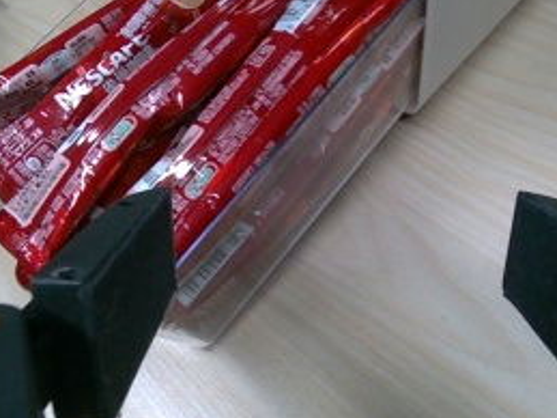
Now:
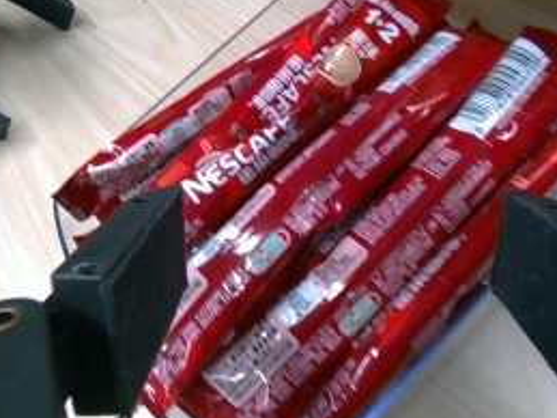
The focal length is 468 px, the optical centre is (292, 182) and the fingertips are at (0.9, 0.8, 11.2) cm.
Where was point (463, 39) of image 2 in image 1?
out of view
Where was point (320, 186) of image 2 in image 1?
[163, 82]
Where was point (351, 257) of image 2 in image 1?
[192, 137]
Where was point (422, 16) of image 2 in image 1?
out of view
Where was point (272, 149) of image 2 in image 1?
[130, 63]
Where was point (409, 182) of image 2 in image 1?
[239, 74]
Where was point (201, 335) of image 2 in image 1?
[65, 203]
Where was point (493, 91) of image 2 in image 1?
out of view
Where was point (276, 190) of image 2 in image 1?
[124, 86]
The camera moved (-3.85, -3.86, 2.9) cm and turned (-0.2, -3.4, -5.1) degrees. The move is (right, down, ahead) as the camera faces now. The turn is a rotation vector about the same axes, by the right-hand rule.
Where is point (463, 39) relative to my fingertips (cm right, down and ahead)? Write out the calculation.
Match in image 1: out of view, so can't triangulate
Depth ≈ 14.9 cm
Right of the camera = (x − centre x) × depth / focal length = (463 − 292) × 14.9 / 468 = 5.4 cm
Down from the camera = (y − centre y) × depth / focal length = (39 − 182) × 14.9 / 468 = -4.6 cm
Offset = (right, down, depth) − fingertips = (5.4, -4.6, 14.9) − (0.9, 0.8, 11.2) = (4.5, -5.4, 3.7) cm
Between the fingers? no
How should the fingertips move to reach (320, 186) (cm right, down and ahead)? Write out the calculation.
Match in image 1: (163, 82)
Lens distortion: small
Without the rotation = (163, 82) rotated by (0.2, 3.4, 5.1) degrees = (202, 72)
Shift in x = 202 − 320 = -118 px
Pixels from centre = 202 − 292 = -90 px
Depth = (focal length × move right − pixels from centre × move ahead) / shift = (468 × (-3.85) − (-90) × 2.9) / (-118) = (-1801.8 − (-261)) / (-118) = -1540.8 / (-118) = 13.1 cm
Right of the camera = (x − centre x) × depth / focal length = (320 − 292) × 13.1 / 468 = 0.8 cm
Down from the camera = (y − centre y) × depth / focal length = (186 − 182) × 13.1 / 468 = 0.1 cm
Offset = (right, down, depth) − fingertips = (0.8, 0.1, 13.1) − (0.9, 0.8, 11.2) = (-0.1, -0.7, 1.9) cm
Between the fingers? no
